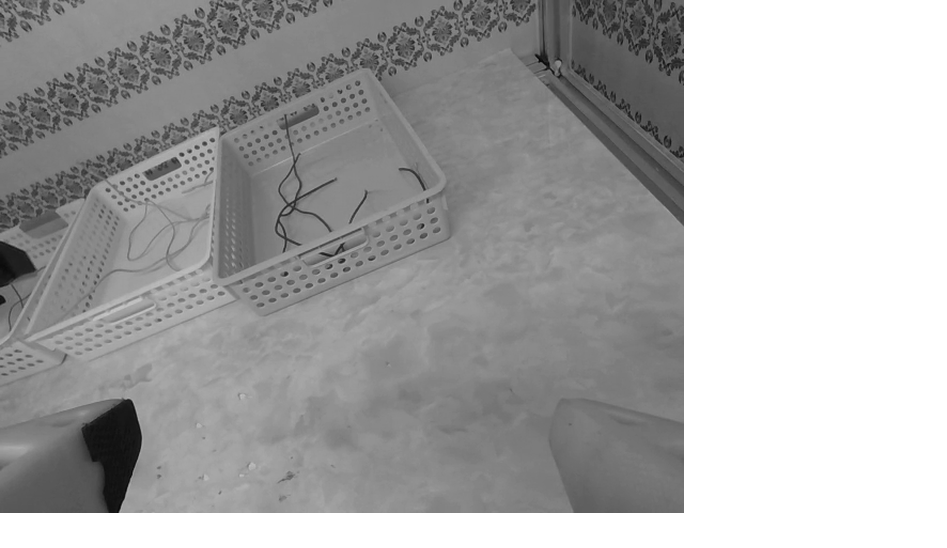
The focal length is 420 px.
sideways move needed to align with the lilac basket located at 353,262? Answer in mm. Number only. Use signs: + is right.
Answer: +12
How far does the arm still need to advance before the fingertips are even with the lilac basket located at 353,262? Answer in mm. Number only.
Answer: 333
